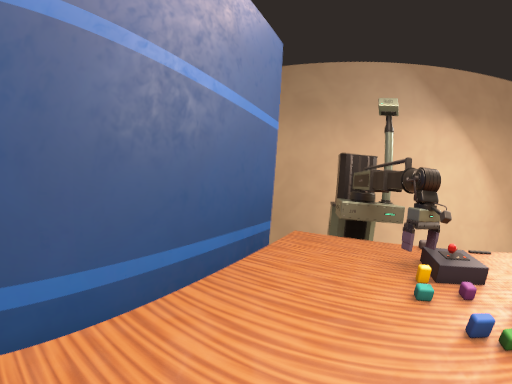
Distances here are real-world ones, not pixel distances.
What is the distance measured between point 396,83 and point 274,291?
2.583m

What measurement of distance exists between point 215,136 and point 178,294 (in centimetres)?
41.3

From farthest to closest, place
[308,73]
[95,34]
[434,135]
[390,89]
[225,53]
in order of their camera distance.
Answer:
[308,73] > [390,89] > [434,135] > [225,53] > [95,34]

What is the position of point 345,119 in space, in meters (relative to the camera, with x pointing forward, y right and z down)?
(2.308, 0.964, -0.781)

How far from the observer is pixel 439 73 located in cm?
177.8

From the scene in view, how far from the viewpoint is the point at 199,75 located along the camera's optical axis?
1.713ft

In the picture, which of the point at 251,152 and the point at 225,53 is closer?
the point at 225,53

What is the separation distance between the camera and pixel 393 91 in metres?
2.051

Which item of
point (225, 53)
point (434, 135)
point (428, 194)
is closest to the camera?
point (428, 194)

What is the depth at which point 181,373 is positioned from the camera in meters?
0.189

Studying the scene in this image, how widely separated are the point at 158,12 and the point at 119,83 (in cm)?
19.7

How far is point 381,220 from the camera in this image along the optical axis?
105.9 cm

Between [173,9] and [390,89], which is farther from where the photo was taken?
[390,89]

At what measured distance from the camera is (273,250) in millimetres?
703

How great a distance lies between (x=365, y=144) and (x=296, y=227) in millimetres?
1183

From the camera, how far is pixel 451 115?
1.764 meters

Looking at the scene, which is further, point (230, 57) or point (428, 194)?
point (230, 57)

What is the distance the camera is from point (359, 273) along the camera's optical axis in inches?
20.63

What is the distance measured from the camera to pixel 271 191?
1.004 meters

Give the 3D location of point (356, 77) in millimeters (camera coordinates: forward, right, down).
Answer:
(2225, 1122, -1278)

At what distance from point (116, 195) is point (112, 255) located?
11.1 centimetres

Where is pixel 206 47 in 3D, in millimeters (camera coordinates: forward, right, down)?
(525, -131, -381)

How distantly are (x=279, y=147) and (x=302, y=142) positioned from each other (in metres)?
0.279
